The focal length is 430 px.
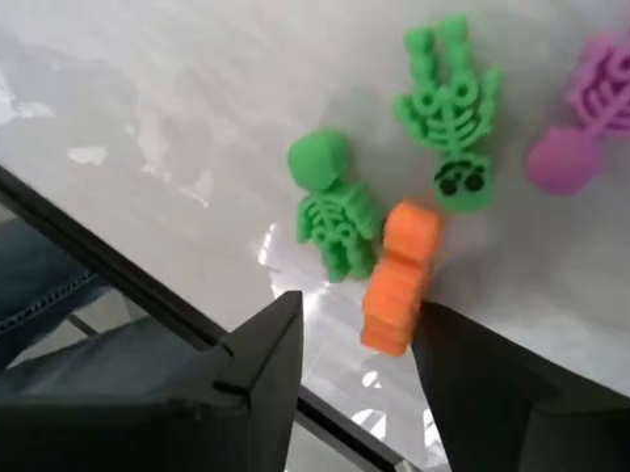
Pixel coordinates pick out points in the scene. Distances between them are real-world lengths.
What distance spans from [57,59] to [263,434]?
10.7 centimetres

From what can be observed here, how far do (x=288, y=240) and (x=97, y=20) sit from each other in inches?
2.78

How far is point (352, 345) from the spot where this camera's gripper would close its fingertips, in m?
0.013

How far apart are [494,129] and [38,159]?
0.124 meters

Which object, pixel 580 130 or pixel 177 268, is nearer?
pixel 580 130

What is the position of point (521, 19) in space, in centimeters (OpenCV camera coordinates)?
(3.7, -3.9, 7.5)

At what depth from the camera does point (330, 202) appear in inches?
3.88

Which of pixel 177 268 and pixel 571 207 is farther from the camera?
pixel 177 268

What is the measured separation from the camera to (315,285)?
0.112 meters

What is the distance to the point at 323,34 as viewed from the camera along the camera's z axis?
0.287 feet

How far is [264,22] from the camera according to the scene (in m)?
0.091

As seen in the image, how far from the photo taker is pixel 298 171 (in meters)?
0.098

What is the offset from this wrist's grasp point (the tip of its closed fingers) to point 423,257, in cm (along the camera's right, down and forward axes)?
(1.2, -1.4, -1.3)

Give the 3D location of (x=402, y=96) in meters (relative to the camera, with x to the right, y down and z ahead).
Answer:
(0.018, -0.029, 0.088)

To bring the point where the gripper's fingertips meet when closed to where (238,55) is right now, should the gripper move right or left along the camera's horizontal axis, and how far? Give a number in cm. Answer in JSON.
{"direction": "left", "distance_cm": 3.0}

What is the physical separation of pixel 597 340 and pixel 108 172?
13.0 centimetres

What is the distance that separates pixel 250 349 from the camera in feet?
0.239

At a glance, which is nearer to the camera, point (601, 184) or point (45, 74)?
point (601, 184)

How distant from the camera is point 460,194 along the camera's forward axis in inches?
3.51

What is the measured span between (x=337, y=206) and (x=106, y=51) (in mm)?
69

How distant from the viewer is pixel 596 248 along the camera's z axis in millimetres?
85

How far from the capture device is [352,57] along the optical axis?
3.44 inches

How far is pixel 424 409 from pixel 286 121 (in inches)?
3.35

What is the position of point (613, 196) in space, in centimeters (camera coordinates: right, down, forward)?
(5.8, -0.8, 8.1)
